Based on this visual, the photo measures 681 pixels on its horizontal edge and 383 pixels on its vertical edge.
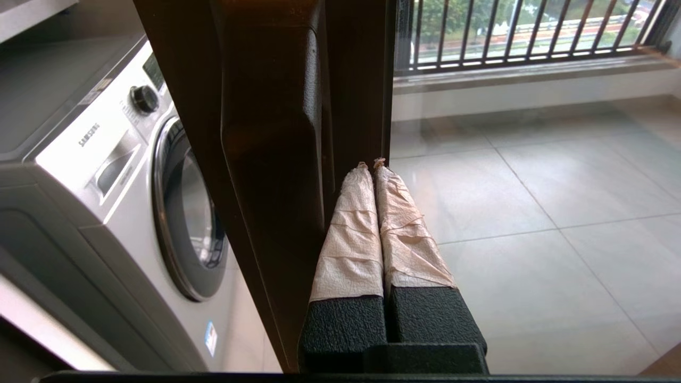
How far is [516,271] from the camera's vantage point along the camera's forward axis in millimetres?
1216

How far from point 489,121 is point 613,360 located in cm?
115.4

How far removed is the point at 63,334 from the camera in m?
0.45

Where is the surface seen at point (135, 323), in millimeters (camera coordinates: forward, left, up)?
(598, 361, -214)

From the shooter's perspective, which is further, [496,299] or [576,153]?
[576,153]

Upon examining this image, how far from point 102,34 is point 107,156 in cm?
44.0

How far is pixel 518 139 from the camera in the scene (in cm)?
170.7

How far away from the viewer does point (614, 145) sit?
67.16 inches

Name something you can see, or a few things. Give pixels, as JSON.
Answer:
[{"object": "dark bar handle", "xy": [271, 133]}]

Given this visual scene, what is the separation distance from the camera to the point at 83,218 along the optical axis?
1.552 feet

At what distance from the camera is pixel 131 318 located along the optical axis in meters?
0.59

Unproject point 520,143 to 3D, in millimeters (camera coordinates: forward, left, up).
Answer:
(1698, -868, 277)

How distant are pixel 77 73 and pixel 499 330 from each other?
1.24m

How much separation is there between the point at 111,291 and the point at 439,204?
1.19 metres

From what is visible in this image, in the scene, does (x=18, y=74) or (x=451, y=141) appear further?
(x=451, y=141)

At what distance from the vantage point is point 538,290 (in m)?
1.16

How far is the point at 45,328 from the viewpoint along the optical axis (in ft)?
1.39

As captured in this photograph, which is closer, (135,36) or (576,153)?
(135,36)
